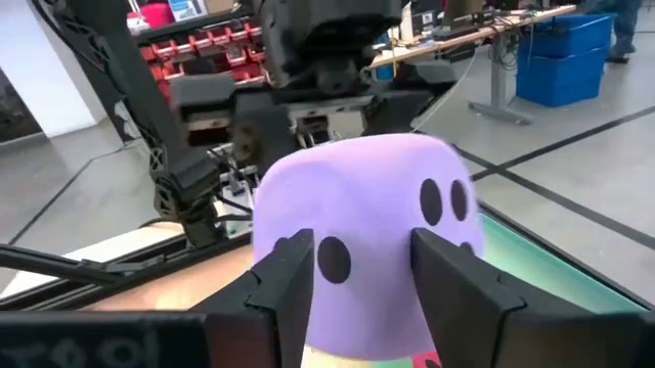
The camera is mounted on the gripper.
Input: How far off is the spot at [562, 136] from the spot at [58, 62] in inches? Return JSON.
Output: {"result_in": 208.1}
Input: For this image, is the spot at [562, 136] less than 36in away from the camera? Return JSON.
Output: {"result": false}
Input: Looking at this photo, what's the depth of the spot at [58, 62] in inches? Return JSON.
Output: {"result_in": 157.3}
